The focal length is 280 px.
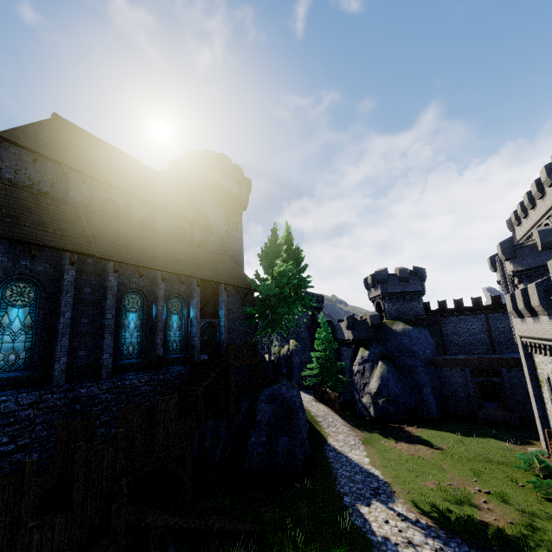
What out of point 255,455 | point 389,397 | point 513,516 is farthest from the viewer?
point 389,397

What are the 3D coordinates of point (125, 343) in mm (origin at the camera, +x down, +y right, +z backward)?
(3686, -8185, -14996)

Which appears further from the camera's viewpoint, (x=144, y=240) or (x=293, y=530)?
(x=144, y=240)

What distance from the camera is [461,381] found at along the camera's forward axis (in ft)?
96.9

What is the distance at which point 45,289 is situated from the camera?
477 inches

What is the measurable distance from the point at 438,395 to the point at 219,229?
29356 mm

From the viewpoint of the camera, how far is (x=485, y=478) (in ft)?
56.9

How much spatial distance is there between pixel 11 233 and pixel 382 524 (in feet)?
70.7

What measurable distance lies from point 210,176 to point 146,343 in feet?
59.7

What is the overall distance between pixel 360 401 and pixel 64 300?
30.6m

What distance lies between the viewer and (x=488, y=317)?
34.8 meters

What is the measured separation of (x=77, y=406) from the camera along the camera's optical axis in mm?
12026

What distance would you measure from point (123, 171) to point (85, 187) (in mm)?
4560

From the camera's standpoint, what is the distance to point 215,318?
21.3m

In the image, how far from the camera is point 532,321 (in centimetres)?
1824

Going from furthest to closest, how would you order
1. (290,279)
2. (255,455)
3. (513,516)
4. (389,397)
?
(389,397)
(290,279)
(255,455)
(513,516)

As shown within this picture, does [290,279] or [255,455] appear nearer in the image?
[255,455]

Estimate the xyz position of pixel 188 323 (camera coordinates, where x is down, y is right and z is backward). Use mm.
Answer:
(3241, -6028, -18981)

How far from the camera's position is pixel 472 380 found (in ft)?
95.5

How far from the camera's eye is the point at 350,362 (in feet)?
130

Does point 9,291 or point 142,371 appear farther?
point 142,371

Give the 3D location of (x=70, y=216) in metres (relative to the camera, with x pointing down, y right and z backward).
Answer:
(-3.08, -10.70, -14.41)

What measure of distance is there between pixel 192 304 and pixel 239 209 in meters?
16.2
